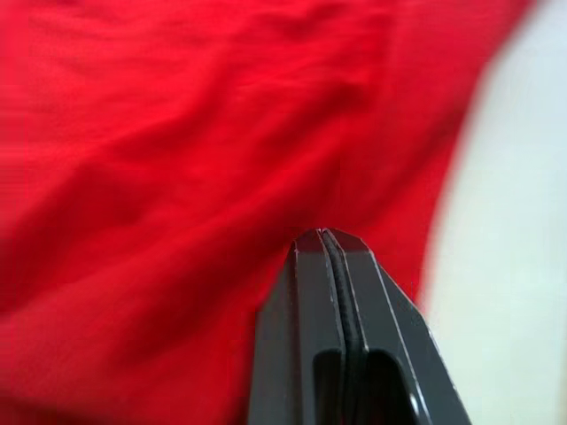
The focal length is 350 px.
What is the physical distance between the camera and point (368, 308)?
0.204ft

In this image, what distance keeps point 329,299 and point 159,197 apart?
64mm

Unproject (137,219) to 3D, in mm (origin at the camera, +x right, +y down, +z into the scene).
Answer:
(-41, 2, 100)

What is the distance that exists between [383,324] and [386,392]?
0.42 inches

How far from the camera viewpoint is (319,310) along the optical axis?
6.1 cm

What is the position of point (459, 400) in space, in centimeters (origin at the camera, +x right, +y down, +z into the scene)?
(2.7, 2.8, 5.2)

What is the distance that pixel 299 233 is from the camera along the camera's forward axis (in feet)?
0.324

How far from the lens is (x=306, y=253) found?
0.242 feet

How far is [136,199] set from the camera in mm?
103

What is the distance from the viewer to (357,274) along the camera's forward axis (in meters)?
0.068

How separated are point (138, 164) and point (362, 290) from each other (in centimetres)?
8.1

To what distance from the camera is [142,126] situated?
0.119 m

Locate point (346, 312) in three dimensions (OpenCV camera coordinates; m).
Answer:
(0.011, 0.018, 0.062)

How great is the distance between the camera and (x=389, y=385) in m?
0.056

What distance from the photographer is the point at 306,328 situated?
58 mm

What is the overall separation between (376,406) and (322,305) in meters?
0.019
